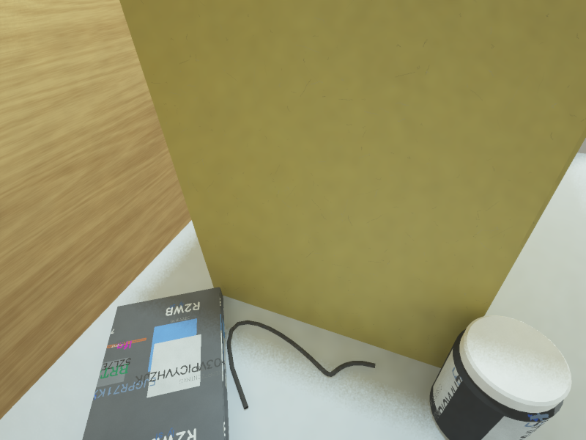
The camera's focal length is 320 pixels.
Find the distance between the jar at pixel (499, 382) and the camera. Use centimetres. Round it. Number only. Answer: 22
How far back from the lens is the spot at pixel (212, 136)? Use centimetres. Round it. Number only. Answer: 27
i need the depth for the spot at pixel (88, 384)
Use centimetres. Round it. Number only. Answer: 35
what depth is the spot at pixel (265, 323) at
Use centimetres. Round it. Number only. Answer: 40
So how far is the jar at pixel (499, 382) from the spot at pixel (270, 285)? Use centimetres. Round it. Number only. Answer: 23
